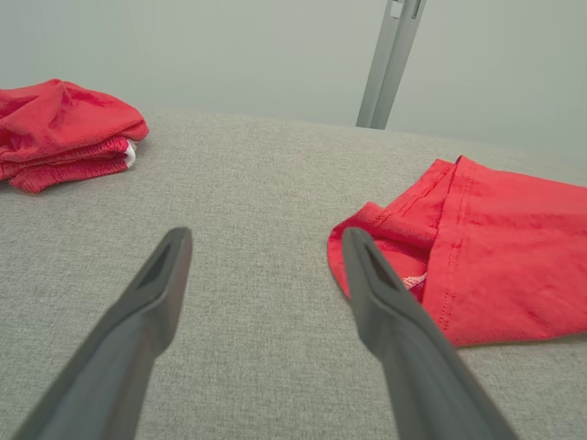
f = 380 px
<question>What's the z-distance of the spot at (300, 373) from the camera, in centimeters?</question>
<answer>Approximately 19.4 cm.</answer>
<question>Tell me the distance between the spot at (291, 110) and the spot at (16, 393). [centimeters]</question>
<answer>I get 67.1 cm.</answer>
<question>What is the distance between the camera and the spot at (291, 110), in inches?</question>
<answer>About 29.5 in from the camera.</answer>
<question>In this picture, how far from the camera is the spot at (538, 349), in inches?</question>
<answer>It's roughly 8.9 in from the lens.</answer>
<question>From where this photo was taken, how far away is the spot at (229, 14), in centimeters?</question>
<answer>61.6 cm from the camera.</answer>
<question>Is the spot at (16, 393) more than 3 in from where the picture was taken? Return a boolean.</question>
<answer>True</answer>
